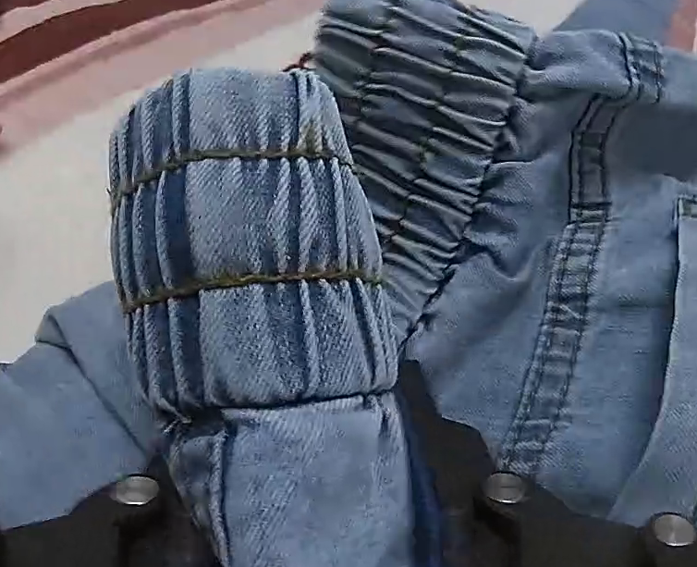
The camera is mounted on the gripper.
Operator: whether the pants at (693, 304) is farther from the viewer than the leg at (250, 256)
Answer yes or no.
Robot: Yes
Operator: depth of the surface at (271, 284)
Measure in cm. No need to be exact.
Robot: 8 cm, roughly.
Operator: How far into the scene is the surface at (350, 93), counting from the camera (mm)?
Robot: Its depth is about 131 mm.
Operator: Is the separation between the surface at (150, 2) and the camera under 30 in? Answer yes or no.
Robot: Yes
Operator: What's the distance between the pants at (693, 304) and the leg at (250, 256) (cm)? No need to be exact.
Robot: Estimated: 9 cm.
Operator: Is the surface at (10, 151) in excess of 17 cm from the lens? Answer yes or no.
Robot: Yes
